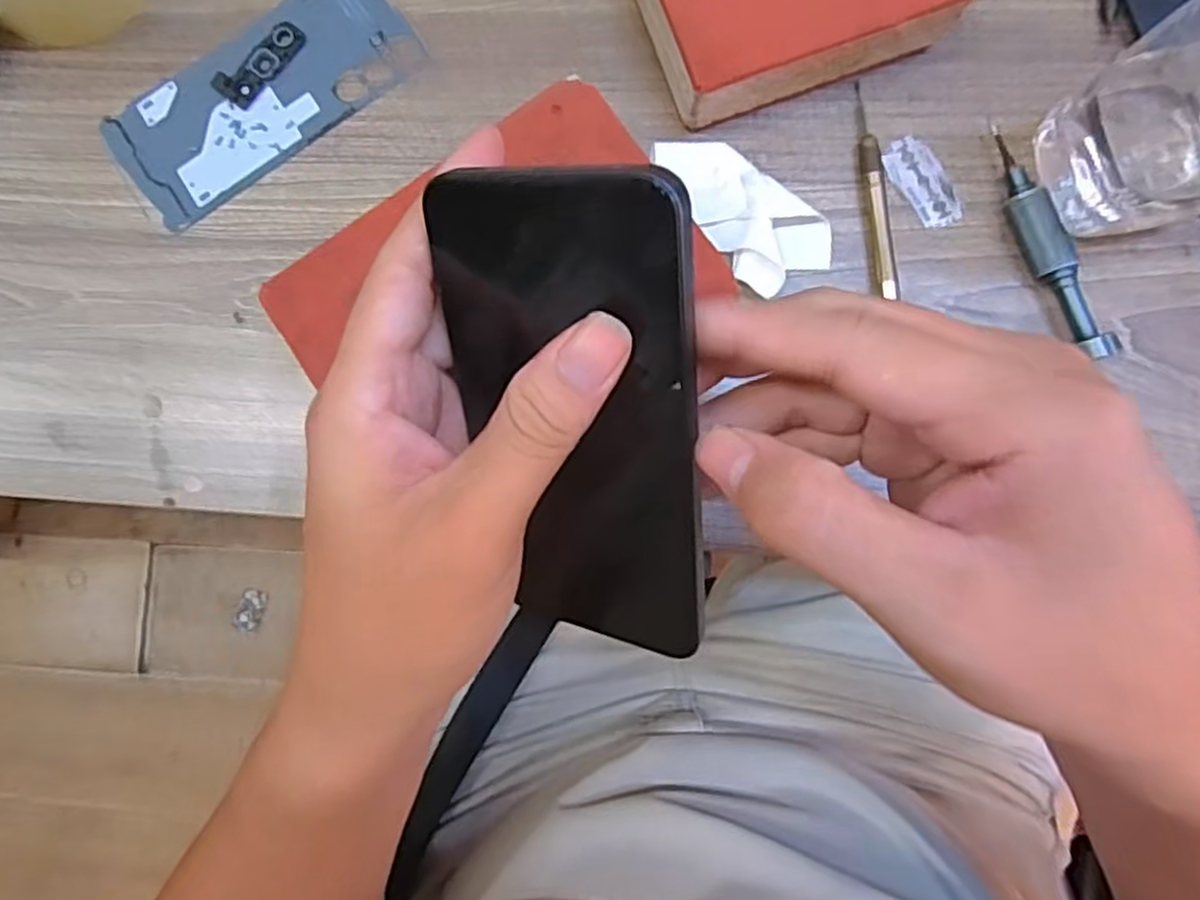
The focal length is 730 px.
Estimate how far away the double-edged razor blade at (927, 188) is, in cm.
31.3
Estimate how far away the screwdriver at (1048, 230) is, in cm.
29.9
